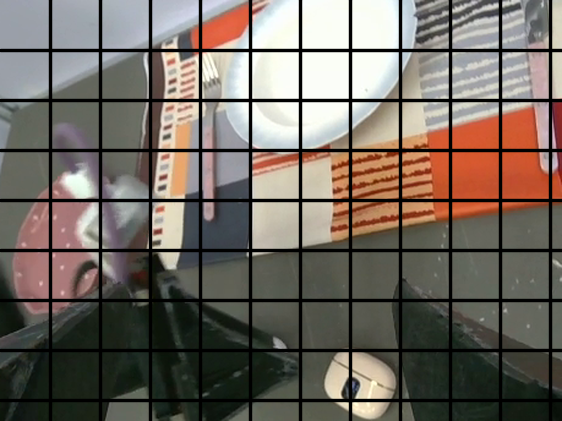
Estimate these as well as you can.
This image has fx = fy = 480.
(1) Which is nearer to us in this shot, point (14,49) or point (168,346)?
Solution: Point (168,346)
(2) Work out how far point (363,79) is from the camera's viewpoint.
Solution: About 45.5 cm
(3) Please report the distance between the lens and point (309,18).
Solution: About 51.4 cm
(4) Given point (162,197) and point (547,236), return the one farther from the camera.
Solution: Point (162,197)
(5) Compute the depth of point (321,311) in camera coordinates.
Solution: About 42.1 cm
